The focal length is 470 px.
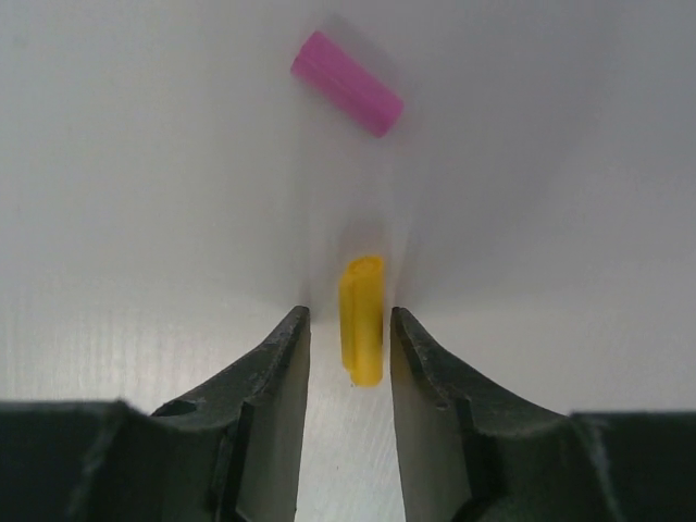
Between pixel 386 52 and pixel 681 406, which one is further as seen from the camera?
pixel 681 406

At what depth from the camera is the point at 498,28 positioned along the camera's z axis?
0.13 metres

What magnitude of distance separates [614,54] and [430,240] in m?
0.07

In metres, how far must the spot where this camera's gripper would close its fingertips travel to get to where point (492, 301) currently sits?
0.05

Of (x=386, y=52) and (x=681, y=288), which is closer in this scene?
(x=386, y=52)

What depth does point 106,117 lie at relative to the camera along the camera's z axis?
13.2 cm

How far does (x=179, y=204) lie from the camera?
141 millimetres

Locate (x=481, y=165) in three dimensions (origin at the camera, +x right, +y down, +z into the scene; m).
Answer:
(0.040, -0.029, 0.140)

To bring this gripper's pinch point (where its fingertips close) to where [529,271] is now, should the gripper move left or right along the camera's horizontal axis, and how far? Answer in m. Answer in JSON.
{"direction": "right", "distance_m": 0.059}

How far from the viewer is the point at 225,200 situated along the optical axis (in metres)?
0.14

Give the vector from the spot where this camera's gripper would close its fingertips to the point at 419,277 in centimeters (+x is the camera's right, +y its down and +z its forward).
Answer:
(2.2, -1.2, 0.2)

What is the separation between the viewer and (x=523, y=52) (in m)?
0.13

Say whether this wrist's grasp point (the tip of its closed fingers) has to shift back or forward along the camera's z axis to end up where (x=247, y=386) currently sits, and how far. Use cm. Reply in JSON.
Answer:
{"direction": "back", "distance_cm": 6.4}

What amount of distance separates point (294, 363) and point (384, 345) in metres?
0.07

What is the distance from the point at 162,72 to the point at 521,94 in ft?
0.33

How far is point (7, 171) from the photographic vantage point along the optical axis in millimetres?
136

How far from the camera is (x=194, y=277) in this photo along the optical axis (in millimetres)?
149

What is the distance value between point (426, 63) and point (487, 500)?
113 millimetres

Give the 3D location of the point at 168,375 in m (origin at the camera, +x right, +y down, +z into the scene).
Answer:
(-0.062, 0.039, 0.161)

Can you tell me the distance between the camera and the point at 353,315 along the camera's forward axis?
0.15 metres

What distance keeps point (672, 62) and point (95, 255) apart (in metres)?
0.18

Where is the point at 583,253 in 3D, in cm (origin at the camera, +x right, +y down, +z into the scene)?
(7.7, -0.2, 15.1)

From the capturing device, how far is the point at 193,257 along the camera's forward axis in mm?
147

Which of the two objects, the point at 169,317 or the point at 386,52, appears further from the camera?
the point at 169,317

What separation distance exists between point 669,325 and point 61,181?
0.20 metres
